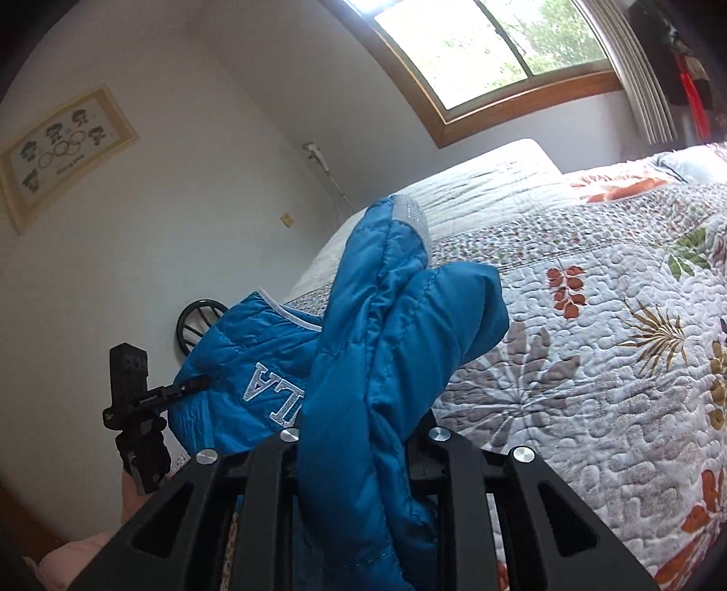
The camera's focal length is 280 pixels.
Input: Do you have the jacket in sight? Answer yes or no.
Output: yes
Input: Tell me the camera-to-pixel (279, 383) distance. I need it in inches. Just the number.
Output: 11
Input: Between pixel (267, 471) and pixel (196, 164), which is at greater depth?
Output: pixel (196, 164)
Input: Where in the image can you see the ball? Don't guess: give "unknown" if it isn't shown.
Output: unknown
